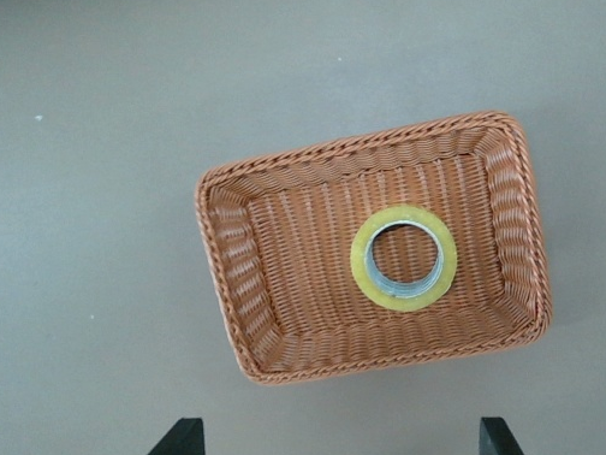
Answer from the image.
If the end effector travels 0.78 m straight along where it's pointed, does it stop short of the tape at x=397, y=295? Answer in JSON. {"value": false}
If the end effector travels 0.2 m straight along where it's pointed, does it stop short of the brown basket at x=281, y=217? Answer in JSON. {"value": true}
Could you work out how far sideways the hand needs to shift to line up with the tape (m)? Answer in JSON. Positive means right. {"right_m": 0.036}
